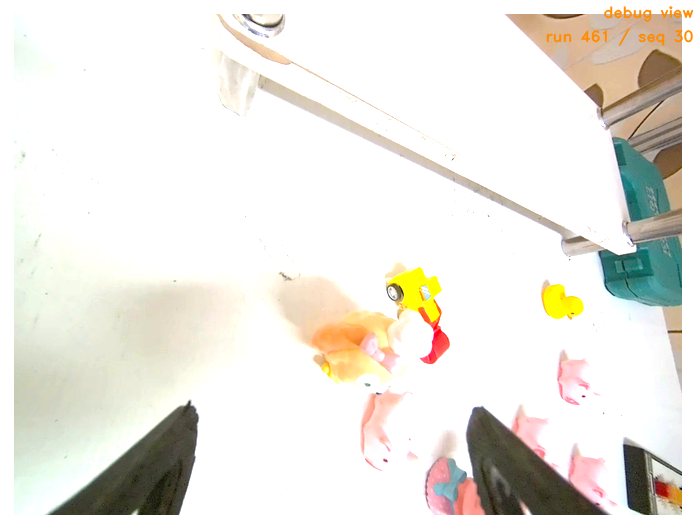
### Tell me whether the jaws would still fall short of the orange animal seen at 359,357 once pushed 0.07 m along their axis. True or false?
false

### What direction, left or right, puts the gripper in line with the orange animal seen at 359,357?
right

